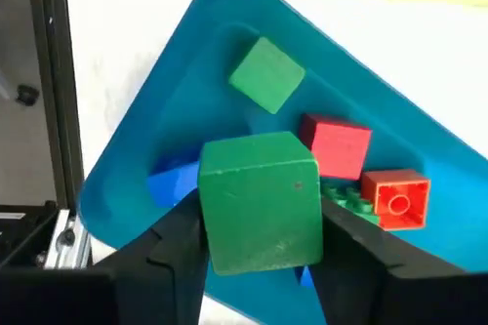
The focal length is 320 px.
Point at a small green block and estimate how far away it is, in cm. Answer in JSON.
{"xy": [268, 75], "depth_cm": 16.0}
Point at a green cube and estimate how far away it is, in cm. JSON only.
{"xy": [260, 174], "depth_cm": 7.7}
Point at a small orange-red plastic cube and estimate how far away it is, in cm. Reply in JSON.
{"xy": [394, 188], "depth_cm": 18.8}
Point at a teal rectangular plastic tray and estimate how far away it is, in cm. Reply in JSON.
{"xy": [190, 110], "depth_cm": 19.3}
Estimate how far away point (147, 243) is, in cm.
6.8
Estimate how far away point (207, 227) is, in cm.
8.0
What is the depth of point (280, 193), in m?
0.08
